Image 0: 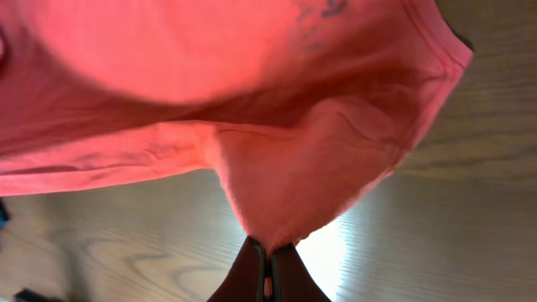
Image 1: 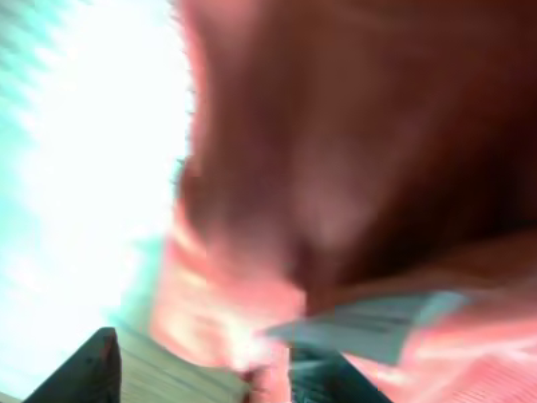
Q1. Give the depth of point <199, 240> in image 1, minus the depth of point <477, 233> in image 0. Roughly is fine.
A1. -12 cm

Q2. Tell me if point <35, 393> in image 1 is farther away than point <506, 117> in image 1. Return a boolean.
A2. False

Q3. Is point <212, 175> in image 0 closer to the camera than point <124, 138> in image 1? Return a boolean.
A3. False

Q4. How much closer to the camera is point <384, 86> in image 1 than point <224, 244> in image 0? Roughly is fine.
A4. 27 cm

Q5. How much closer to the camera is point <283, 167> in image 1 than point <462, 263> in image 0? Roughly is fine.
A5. 15 cm

